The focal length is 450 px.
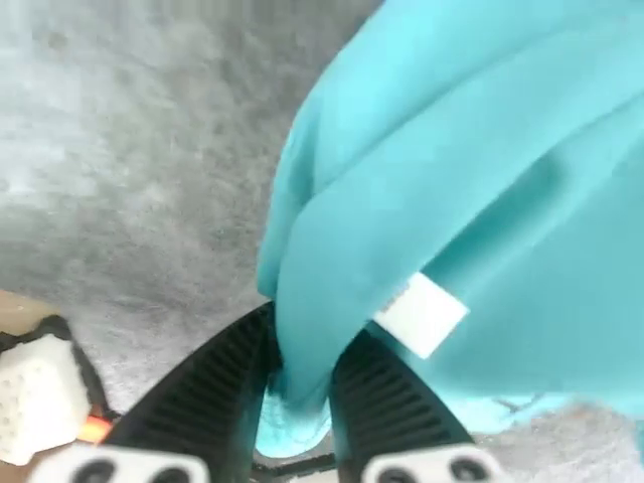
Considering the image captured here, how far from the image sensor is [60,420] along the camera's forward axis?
20.2 centimetres

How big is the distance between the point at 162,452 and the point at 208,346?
0.031 m

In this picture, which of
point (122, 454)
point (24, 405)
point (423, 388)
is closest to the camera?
point (122, 454)

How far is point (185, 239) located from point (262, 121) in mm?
56

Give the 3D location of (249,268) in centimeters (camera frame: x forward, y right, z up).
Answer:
(17.5, -3.2, -1.0)

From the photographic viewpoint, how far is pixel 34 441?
0.209m

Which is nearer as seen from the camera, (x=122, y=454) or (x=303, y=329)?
(x=122, y=454)

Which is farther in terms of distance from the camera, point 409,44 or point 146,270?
point 146,270

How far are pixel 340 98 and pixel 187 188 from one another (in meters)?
0.068

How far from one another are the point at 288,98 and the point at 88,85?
0.057m

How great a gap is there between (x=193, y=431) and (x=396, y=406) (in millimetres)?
39

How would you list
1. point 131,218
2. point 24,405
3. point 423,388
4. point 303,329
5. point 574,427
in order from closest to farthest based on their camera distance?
point 423,388 < point 303,329 < point 131,218 < point 24,405 < point 574,427

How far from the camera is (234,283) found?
0.588 feet

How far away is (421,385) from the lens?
0.319 ft

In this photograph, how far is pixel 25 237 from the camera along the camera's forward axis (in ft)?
0.531

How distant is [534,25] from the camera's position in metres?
0.104

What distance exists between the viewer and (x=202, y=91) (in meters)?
0.132

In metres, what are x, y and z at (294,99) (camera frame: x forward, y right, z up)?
(0.134, -0.011, 0.042)

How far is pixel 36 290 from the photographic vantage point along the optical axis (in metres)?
0.178

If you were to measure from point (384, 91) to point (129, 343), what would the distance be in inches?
6.23

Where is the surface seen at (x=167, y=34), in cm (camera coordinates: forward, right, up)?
(12.2, -4.4, 5.5)

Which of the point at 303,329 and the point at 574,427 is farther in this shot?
the point at 574,427

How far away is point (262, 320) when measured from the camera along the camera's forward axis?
0.395 ft
